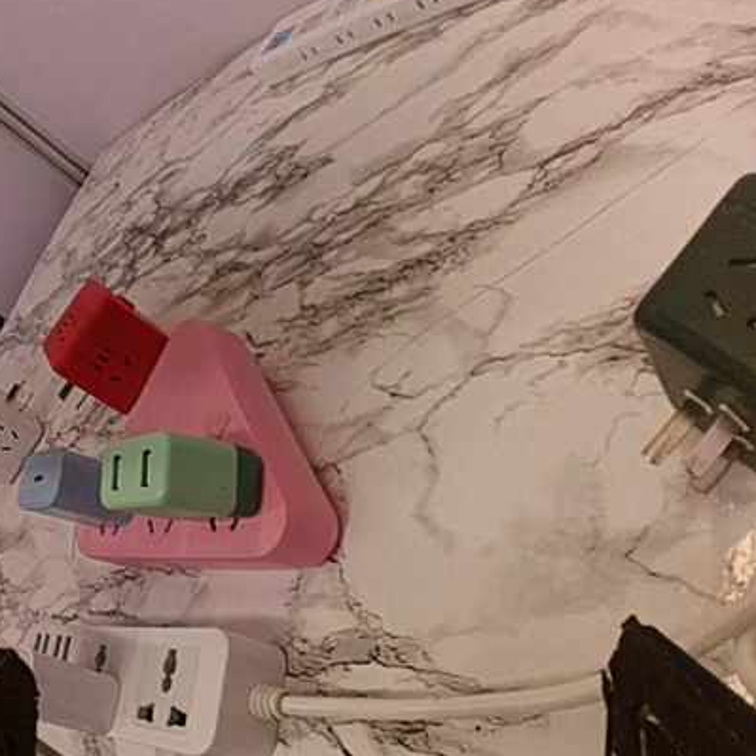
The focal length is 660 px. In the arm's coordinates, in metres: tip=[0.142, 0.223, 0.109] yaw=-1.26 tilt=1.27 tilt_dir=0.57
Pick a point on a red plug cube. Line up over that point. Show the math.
Red plug cube: at (105, 347)
Going straight down, the gripper lands at: (552, 734)
Gap right in the picture ≈ -0.215 m
Gap up in the picture ≈ 0.244 m
Picture right, in the arm's axes = (cos(yaw), sin(yaw)) = (cos(-1.26), sin(-1.26)) = (0.306, -0.952)
Picture up, in the arm's axes = (-sin(yaw), cos(yaw)) = (0.952, 0.306)
Move = gap right × picture right + gap up × picture up = -0.215 × (0.306, -0.952) + 0.244 × (0.952, 0.306) = (0.166, 0.279) m
Goal = tip + move = (0.142, 0.223) + (0.166, 0.279) = (0.308, 0.502) m
Distance to move = √(0.166² + 0.279²) = 0.325 m
Lined up before moving (within 0.02 m)? 0.325 ≥ 0.02, so no
